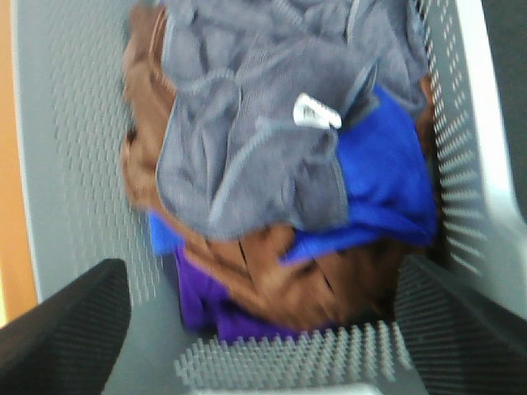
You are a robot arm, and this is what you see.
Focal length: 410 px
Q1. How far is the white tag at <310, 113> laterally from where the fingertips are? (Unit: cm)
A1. 3.1cm right.

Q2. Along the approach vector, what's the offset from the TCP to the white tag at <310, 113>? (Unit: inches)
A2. Around 5.5in.

